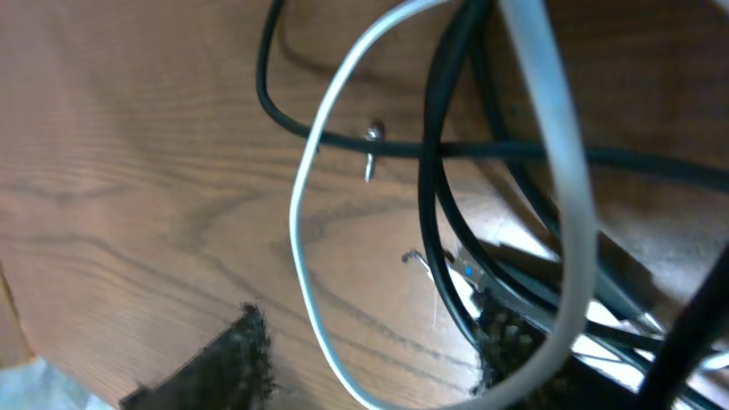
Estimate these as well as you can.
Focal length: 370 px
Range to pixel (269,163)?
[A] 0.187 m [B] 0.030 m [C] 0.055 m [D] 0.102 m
A
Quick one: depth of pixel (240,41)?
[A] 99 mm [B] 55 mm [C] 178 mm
C
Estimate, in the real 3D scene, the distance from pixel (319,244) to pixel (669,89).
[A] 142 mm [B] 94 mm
A
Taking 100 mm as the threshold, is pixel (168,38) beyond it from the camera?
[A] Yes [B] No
A
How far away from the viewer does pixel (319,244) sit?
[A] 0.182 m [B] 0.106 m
A
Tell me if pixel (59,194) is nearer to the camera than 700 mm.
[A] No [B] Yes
B
